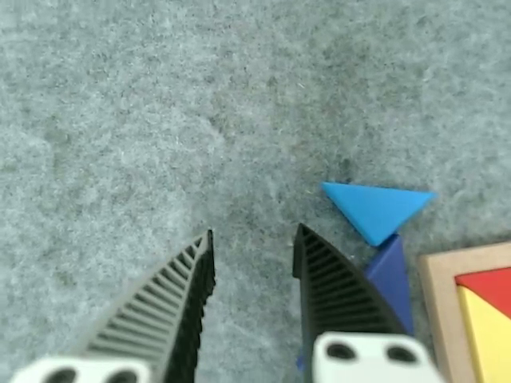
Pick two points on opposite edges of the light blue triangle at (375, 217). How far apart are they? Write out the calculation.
True size ≈ 2.4 cm
Edges: (373, 245), (379, 187)
Size in the image = √((379 - 373)² + (245 - 187)²) = 58 px
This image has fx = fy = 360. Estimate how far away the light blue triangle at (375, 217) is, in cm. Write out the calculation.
Distance = focal length · true size / size in the image = 360 · 2.4 / 58 = 14.9 cm
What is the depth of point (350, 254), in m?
0.16
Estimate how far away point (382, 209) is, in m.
0.15
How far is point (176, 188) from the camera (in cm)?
15.7
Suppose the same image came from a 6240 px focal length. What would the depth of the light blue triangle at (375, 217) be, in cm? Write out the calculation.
Distance = focal length · true size / size in the image = 6240 · 2.4 / 58 = 258.2 cm
